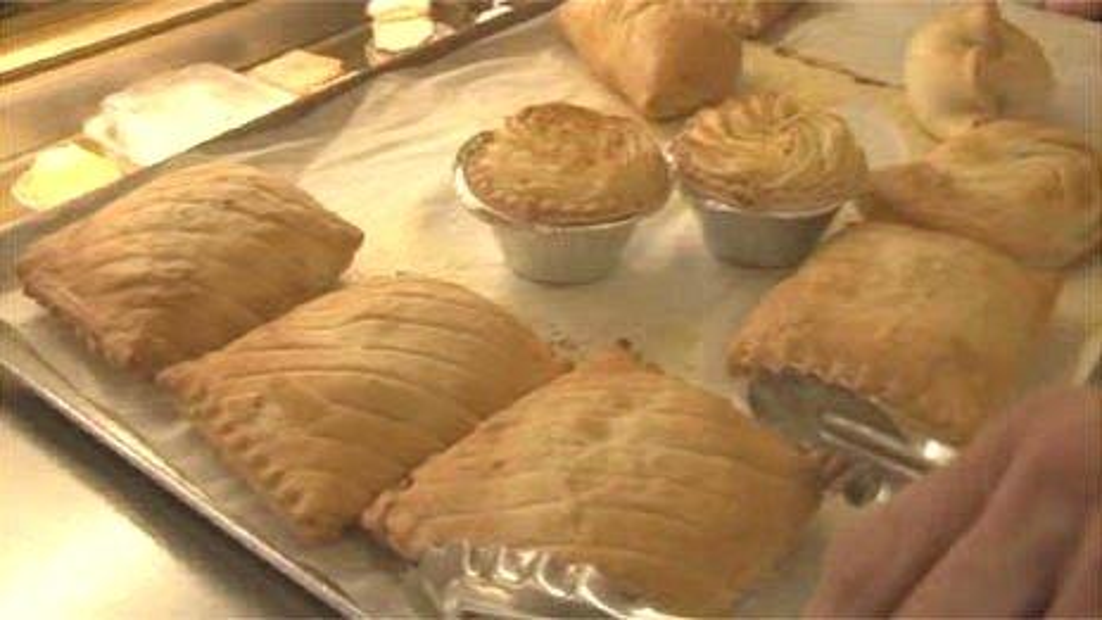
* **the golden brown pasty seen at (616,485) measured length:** 0.134 m
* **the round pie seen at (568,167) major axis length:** 0.078 m
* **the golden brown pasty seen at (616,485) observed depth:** 0.733 m
